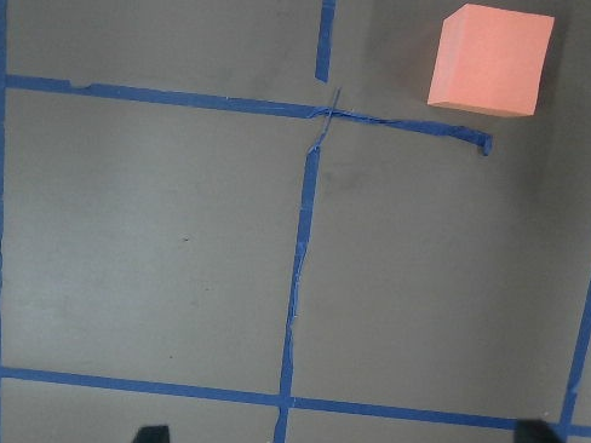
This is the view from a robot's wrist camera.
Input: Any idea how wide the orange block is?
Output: I'd say 2.8 in.
